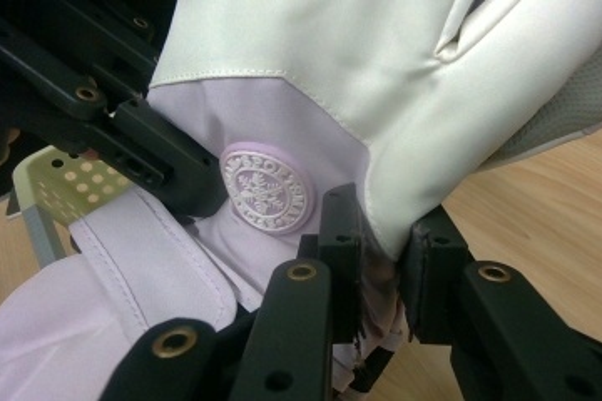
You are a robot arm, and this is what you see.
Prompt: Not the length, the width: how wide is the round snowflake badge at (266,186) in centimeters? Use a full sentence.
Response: The real width of the round snowflake badge at (266,186) is roughly 2.8 cm.

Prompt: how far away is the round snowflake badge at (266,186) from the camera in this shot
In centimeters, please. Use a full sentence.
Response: Judging by eye, the round snowflake badge at (266,186) is 9.4 cm from the camera.

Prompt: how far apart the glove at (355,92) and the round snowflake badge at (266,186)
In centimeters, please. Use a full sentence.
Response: Between the glove at (355,92) and the round snowflake badge at (266,186), the distance is 3.3 cm.

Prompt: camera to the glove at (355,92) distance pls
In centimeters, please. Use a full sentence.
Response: Relative to the camera, the glove at (355,92) sits at a depth of 8.7 cm.

